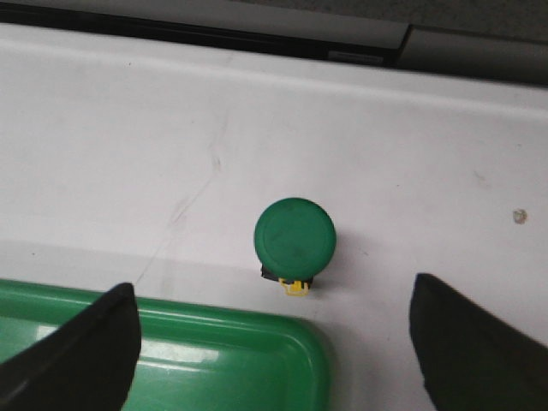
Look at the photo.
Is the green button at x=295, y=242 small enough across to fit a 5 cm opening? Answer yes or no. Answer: yes
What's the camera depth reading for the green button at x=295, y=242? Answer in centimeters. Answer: 18.4
